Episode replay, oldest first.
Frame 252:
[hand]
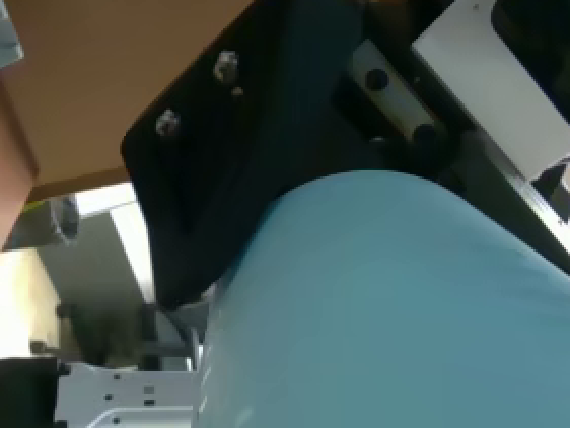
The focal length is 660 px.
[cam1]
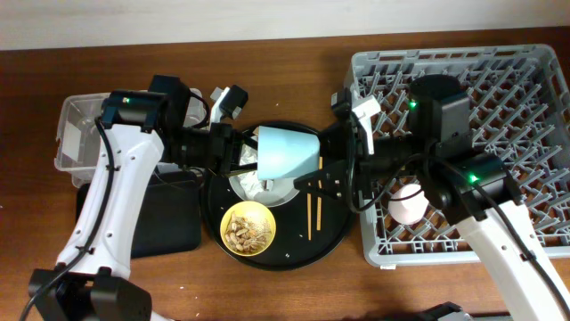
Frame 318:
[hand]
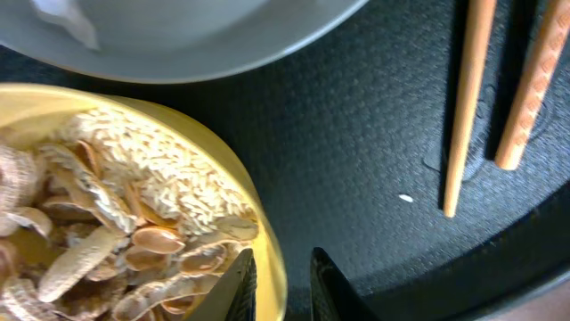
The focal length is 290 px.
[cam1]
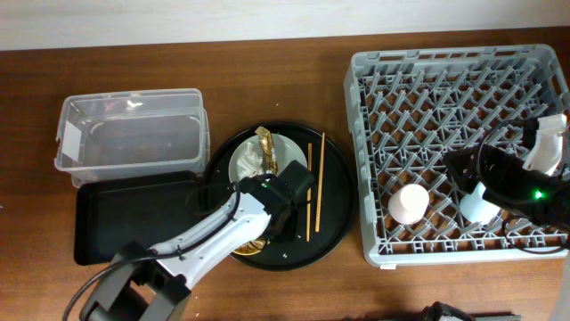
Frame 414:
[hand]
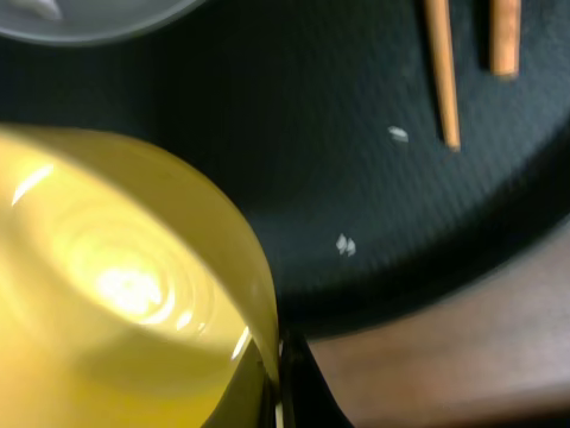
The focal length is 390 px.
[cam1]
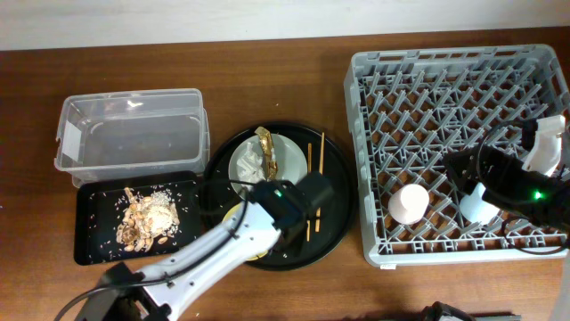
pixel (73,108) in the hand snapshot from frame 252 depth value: 35 inches
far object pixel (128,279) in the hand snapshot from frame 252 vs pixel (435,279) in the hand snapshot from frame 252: pixel (128,279) in the hand snapshot from frame 252
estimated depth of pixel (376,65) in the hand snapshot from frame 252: 7 inches
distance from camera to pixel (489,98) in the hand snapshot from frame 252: 7 inches
